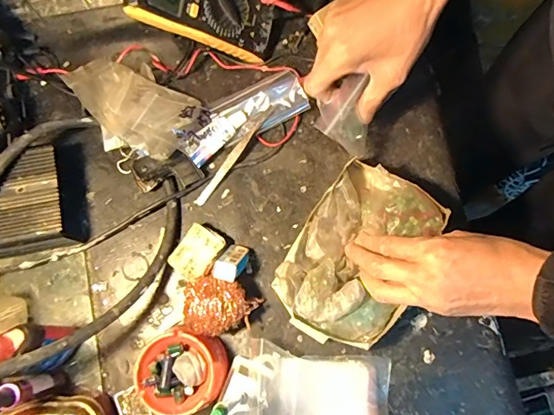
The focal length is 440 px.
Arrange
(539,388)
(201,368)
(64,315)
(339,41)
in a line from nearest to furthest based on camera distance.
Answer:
(339,41) → (201,368) → (64,315) → (539,388)

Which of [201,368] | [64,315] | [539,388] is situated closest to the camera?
[201,368]

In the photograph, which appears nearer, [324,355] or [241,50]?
[324,355]

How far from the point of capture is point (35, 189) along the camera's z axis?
0.452m

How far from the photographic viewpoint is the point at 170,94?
511mm

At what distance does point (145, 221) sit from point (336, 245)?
8.72 inches

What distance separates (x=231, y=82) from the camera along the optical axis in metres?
0.538

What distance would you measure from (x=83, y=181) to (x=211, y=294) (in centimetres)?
21.6

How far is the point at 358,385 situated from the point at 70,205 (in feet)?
1.231

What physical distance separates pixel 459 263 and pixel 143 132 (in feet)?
1.121

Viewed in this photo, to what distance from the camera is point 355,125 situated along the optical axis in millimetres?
475

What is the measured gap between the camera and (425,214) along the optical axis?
0.451 metres

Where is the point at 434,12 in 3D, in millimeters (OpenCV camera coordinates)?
(135, -167, 374)

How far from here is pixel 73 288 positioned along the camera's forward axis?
0.484m

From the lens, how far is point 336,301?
1.378 ft

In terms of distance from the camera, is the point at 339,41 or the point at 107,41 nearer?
the point at 339,41

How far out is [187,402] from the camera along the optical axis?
1.405 ft

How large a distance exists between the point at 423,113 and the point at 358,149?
10.9cm

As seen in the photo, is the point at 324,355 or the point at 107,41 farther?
the point at 107,41

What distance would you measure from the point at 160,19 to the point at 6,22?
0.247 m

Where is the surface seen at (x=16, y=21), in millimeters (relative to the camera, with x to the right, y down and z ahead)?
(-331, -236, 554)

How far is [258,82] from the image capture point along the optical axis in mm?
532

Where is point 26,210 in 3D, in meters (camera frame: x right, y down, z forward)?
(-0.257, 0.003, 0.447)
